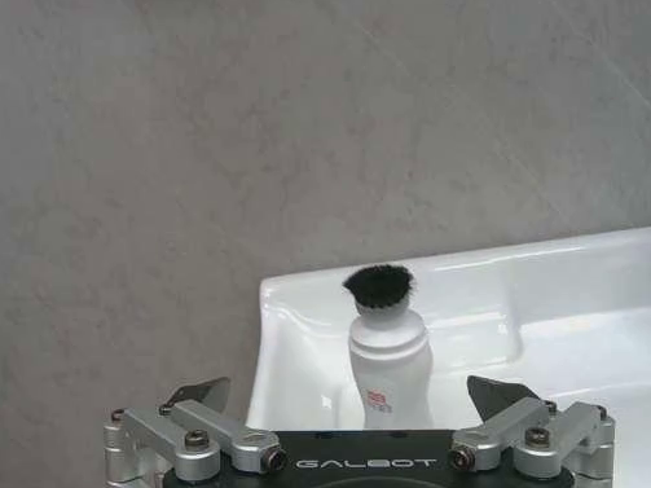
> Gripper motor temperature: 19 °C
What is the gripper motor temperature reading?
19 °C
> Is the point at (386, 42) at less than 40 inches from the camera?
Yes
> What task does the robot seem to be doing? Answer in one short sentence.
It seems to be reaching toward the white bottle with black bristles, perhaps to pick it up.
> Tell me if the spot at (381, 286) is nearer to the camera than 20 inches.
Yes
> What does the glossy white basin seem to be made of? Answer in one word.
Ceramic
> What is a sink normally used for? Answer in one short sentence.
It is used for washing things with running water.
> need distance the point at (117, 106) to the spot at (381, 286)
Roughly 11.4 inches.
